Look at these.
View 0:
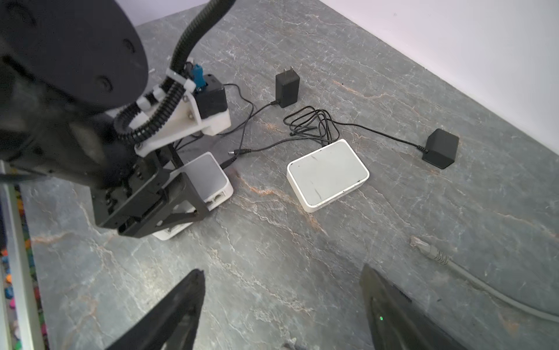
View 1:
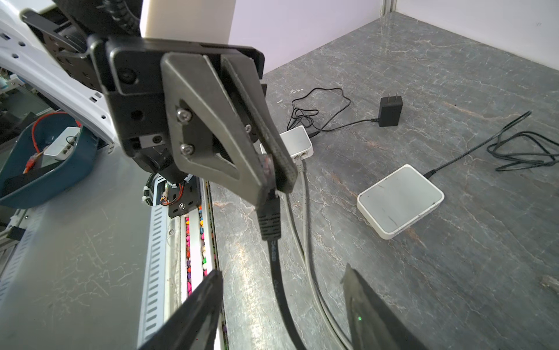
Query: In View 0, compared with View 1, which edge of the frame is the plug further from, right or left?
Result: Right
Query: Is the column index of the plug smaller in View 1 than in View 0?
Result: No
